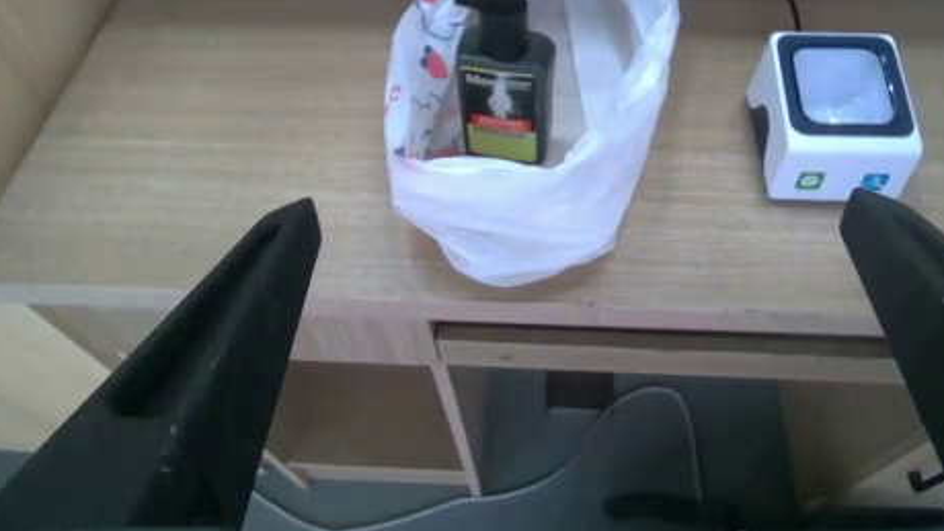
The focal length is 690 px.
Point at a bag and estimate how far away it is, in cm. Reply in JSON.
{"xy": [522, 220], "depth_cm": 40.4}
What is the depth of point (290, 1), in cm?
62.1
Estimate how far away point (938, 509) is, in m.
0.973
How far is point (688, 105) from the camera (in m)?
0.545
